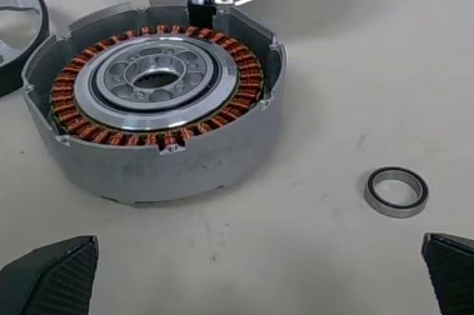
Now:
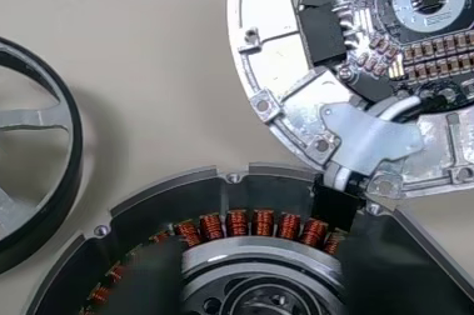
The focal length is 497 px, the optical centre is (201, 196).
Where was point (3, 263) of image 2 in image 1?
[6, 81]
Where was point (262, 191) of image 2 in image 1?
[160, 19]
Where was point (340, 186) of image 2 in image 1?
[201, 2]
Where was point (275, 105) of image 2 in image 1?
out of view
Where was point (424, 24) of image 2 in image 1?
out of view
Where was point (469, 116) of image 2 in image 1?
out of view
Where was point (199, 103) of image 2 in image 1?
[124, 0]
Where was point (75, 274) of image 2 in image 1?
[53, 52]
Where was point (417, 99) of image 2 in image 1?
out of view
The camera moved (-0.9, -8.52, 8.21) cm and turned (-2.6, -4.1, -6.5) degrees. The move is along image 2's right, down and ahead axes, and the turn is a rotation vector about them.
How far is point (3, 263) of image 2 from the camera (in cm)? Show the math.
In image 1: (6, 81)
Lens distortion: small
Without the rotation = (6, 81) rotated by (2.6, 4.1, 6.5) degrees = (59, 41)
Shift in y = 41 - 263 = -222 px
Pixels from centre = 41 - 196 = -155 px
Depth = (focal length × move down - pixels from centre × move ahead) / shift = (497 × (-8.52) - (-155) × 8.21) / (-222) = (-4234.44 - (-1272.55)) / (-222) = -2961.89 / (-222) = 13.3 cm
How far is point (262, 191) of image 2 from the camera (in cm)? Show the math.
In image 1: (160, 19)
Lens distortion: small
Without the rotation = (160, 19) rotated by (2.6, 4.1, 6.5) degrees = (217, -8)
Shift in y = -8 - 191 = -199 px
Pixels from centre = -8 - 196 = -204 px
Depth = (focal length × move down - pixels from centre × move ahead) / shift = (497 × (-8.52) - (-204) × 8.21) / (-199) = (-4234.44 - (-1674.84)) / (-199) = -2559.6 / (-199) = 12.9 cm
